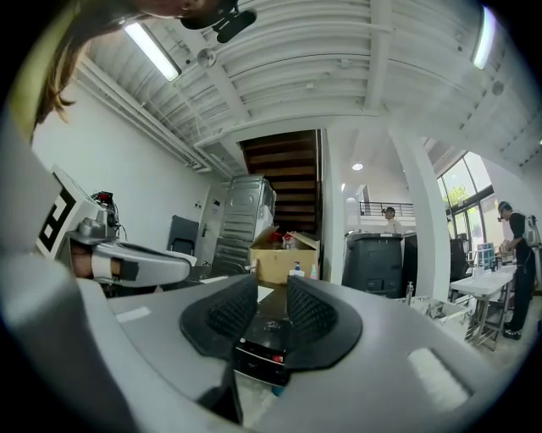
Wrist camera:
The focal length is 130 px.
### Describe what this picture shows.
A wide fisheye view from a gripper with two dark jaws over a grey surface, in a white-walled room with a cardboard box, dark bins and people in the background.

### Which is further off, the point at column 313, row 271 or the surface at column 253, row 156?
The surface at column 253, row 156.

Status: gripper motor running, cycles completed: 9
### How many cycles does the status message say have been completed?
The status message says 9 cycles have been completed.

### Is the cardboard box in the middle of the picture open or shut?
Open, with its flaps up.

